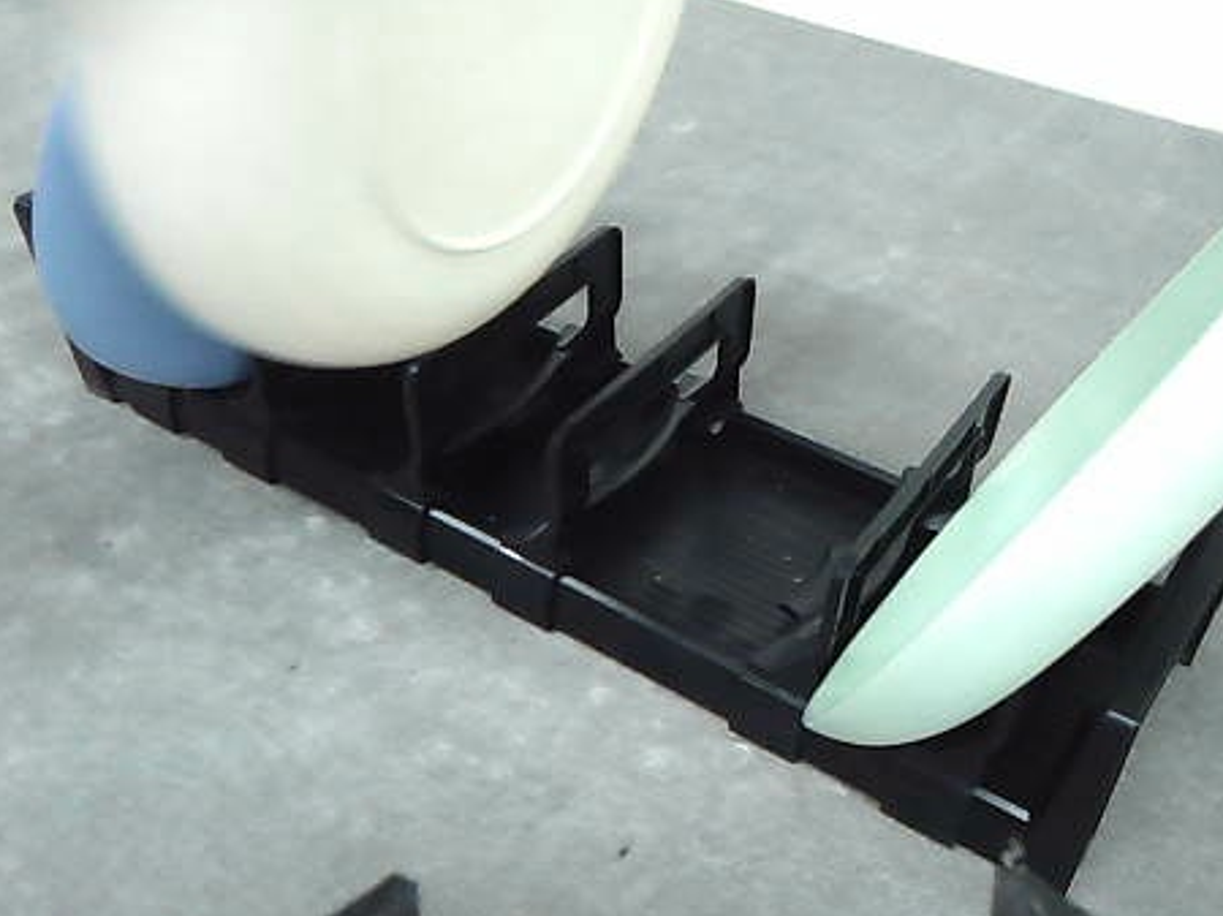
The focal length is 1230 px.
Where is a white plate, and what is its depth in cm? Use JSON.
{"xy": [346, 159], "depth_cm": 27.8}
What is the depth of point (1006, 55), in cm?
69.1
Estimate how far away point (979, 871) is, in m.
0.339
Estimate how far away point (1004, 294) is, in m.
0.534
